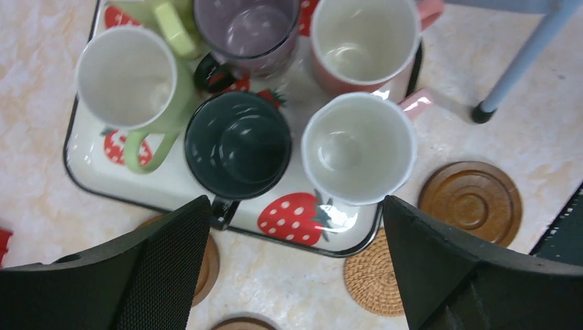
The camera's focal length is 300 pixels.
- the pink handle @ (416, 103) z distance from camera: 23.2 cm
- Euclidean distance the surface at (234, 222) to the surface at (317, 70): 18.7 cm
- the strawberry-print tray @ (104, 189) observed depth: 34.0 cm
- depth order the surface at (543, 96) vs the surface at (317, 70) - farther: the surface at (543, 96)
